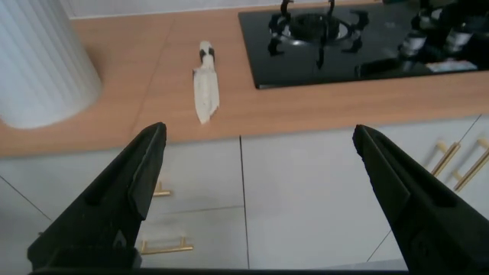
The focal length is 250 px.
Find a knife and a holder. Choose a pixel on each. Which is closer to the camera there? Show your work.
Knife: pixel (204, 84), depth: about 42.9 cm
Holder: pixel (42, 65), depth: about 33.8 cm
Depths: 33.8 < 42.9
Closer: holder
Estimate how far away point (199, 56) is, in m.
0.527
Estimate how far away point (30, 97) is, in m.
0.352
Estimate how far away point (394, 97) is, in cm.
41.7
